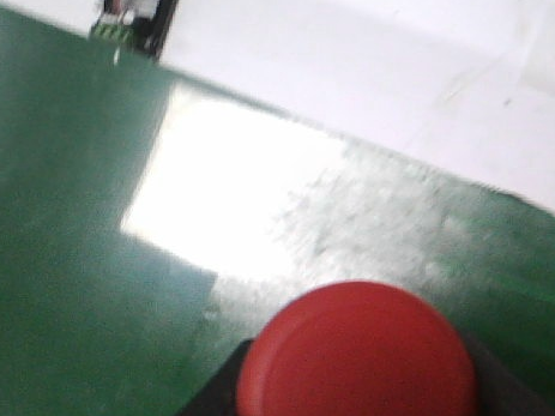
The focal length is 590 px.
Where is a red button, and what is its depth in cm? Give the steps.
Pixel: (356, 385)
Edge pixels: (237, 402), (475, 402)
Size in pixels = 475 - 237 = 238 px
Physical size ≈ 3.6 cm
Distance from the camera = focal length · physical size / size in pixels = 590 · 3.6 / 238 = 8.9 cm
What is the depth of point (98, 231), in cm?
20.3
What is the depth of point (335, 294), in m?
0.096
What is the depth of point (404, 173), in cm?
19.4
